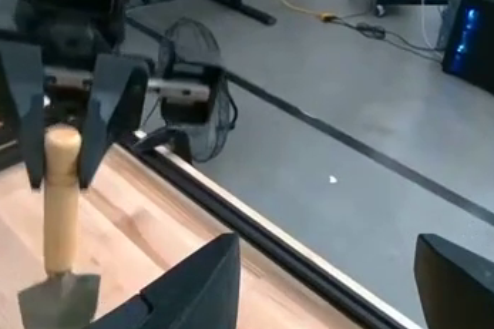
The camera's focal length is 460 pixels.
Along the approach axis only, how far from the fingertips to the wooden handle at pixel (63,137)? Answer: Roughly 127 millimetres.
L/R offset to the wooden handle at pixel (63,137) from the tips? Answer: Left by 126 millimetres.
